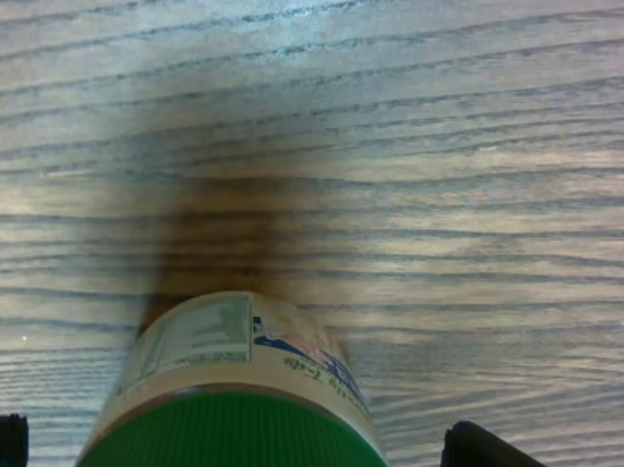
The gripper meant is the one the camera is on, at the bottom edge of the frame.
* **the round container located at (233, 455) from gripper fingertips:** 0.02 m
